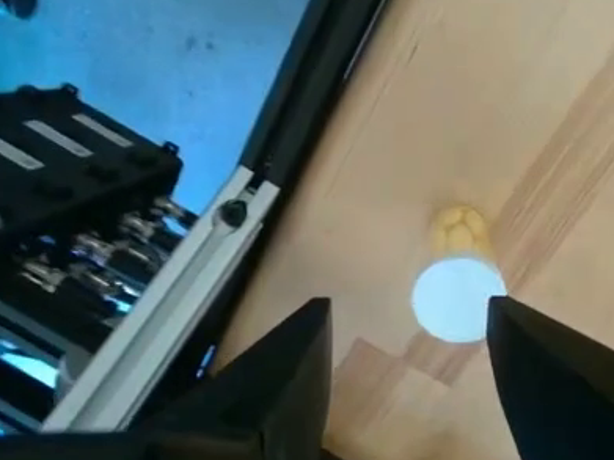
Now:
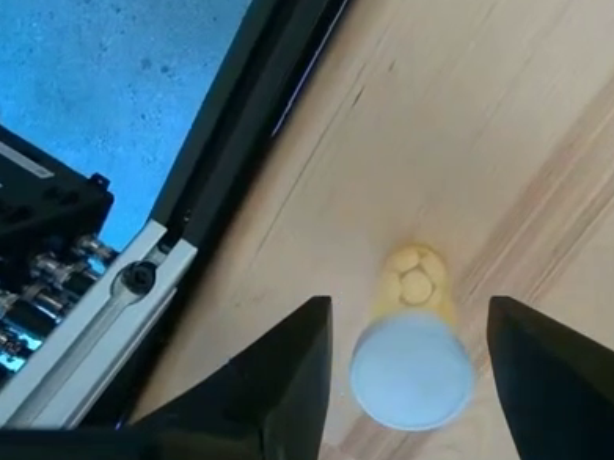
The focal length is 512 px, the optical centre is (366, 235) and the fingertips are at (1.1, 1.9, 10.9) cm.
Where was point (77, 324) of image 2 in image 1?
[184, 257]
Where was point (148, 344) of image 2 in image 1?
[238, 274]
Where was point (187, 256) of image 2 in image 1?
[271, 195]
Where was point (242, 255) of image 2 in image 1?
[313, 198]
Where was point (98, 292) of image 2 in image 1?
[200, 227]
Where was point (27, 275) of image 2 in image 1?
[117, 231]
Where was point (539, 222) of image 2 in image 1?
[568, 161]
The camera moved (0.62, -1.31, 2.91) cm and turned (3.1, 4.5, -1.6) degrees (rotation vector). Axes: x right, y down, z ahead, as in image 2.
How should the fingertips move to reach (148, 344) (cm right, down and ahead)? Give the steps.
Match in image 1: (238, 274)
Lens distortion: small
With the camera's turn undone = (238, 274) rotated by (-3.1, -4.5, 1.6) degrees = (192, 299)
Disparity in y = 299 - 344 = -45 px
Pixels from centre = 299 - 235 = 64 px
Depth = (focal length * move down - pixels from centre * move ahead) / disparity = (512 * (-1.31) - 64 * 2.91) / (-45) = (-670.72 - 186.24) / (-45) = -856.96 / (-45) = 19.0 cm
Right of the camera = (x - centre x) * depth / focal length = (148 - 366) * 19.0 / 512 = -8.1 cm
Down from the camera = (y - centre y) * depth / focal length = (344 - 235) * 19.0 / 512 = 4.0 cm
Offset = (right, down, depth) - fingertips = (-8.1, 4.0, 19.0) - (1.1, 1.9, 10.9) = (-9.2, 2.1, 8.1) cm
Between the fingers? no
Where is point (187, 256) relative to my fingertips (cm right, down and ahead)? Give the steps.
Match in image 1: (271, 195)
Lens distortion: small
With the camera's turn undone = (271, 195) rotated by (-3.1, -4.5, 1.6) degrees = (230, 219)
Disparity in x = 230 - 187 = 43 px
Pixels from centre = 230 - 366 = -136 px
Depth = (focal length * move right - pixels from centre * move ahead) / disparity = (512 * 0.62 - (-136) * 2.91) / 43 = (317.44 - (-395.76)) / 43 = 713.2 / 43 = 16.6 cm
Right of the camera = (x - centre x) * depth / focal length = (187 - 366) * 16.6 / 512 = -5.8 cm
Down from the camera = (y - centre y) * depth / focal length = (256 - 235) * 16.6 / 512 = 0.7 cm
Offset = (right, down, depth) - fingertips = (-5.8, 0.7, 16.6) - (1.1, 1.9, 10.9) = (-6.9, -1.2, 5.7) cm
Between the fingers? no
